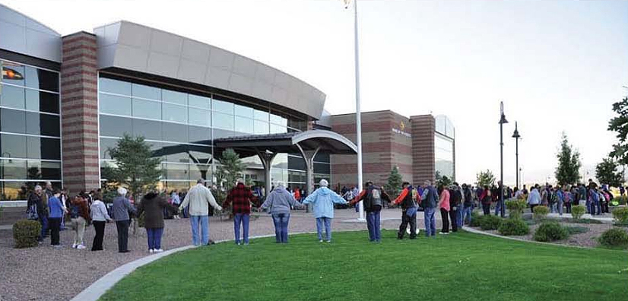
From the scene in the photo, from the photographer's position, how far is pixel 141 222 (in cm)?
1808

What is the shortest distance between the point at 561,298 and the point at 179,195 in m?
24.3

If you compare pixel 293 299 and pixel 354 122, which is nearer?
pixel 293 299

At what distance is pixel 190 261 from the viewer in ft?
34.7

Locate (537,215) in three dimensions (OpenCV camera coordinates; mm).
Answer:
(8183, 2376, 19531)

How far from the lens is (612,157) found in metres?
5.71

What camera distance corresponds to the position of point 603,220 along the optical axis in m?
19.7

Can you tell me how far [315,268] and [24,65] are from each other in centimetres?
2028

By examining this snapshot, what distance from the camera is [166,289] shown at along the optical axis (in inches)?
303

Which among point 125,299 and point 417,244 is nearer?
point 125,299

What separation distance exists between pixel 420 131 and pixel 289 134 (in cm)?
2929

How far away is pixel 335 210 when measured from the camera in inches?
1378

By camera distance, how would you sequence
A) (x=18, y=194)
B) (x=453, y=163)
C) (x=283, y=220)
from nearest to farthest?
1. (x=283, y=220)
2. (x=18, y=194)
3. (x=453, y=163)

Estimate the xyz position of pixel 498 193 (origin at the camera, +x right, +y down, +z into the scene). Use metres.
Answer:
(9.48, 2.21, 27.48)

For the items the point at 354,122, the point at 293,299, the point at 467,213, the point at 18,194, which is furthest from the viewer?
the point at 354,122

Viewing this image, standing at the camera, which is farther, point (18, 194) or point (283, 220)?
point (18, 194)

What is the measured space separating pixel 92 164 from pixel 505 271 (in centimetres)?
2136

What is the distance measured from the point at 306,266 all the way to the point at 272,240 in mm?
5500

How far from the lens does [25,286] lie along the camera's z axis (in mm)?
8812

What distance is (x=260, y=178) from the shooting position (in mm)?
36719

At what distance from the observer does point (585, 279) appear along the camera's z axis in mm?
6965

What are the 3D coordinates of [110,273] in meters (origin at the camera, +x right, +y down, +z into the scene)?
(-3.57, 2.15, 9.38)

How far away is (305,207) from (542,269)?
27644 mm
